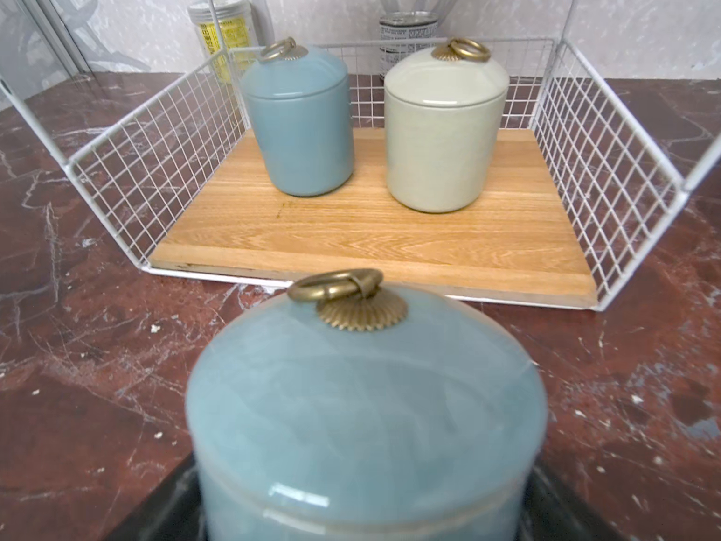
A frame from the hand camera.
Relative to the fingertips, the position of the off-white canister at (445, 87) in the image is higher.
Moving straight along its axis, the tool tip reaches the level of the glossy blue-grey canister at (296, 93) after 0.161 m.
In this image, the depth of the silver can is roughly 0.381 m.
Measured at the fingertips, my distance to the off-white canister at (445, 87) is 0.172 m.
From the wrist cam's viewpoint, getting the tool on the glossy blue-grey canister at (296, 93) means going up.
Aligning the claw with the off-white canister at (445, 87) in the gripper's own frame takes 0.047 m to the right and 0.092 m up.
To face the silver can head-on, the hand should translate 0.049 m to the right and 0.160 m up.
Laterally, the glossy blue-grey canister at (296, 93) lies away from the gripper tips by 0.042 m to the left.
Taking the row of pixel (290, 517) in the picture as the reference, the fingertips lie above it.
